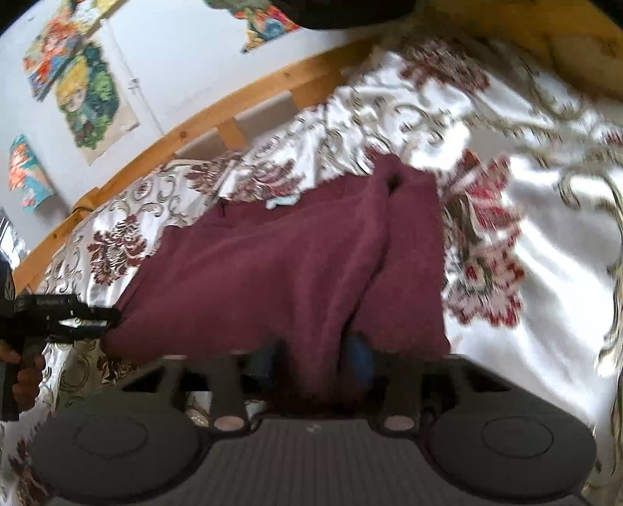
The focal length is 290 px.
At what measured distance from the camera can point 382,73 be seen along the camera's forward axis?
1.221 feet

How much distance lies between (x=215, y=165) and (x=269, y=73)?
243 mm

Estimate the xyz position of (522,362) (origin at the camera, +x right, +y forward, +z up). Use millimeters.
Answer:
(102, 112, -45)

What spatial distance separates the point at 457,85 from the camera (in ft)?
0.906

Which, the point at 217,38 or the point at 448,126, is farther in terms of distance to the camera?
the point at 217,38

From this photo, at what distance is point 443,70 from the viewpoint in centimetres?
29.3

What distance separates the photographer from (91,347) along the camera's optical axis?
32.2cm

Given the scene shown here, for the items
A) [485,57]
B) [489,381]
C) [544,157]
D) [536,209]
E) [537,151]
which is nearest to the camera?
[489,381]

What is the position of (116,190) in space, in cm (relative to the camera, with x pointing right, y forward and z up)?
(-56.8, 66.2, 22.9)

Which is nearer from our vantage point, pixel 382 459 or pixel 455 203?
pixel 382 459

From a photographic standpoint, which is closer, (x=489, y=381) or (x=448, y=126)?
(x=489, y=381)

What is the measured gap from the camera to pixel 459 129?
244mm

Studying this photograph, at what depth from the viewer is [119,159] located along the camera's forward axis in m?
0.674

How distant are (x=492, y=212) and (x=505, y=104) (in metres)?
0.193

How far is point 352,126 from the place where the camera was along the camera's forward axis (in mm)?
389

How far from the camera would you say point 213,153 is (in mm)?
639

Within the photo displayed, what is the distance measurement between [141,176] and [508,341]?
821 millimetres

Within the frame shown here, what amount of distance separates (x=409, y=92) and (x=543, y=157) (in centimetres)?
23.4

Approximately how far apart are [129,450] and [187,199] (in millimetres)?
621

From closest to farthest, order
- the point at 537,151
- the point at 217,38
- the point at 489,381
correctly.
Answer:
the point at 489,381 < the point at 537,151 < the point at 217,38

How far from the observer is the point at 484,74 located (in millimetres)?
254

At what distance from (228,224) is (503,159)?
0.348 metres

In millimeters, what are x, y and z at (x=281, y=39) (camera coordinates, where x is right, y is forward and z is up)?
(-79, 513, 538)
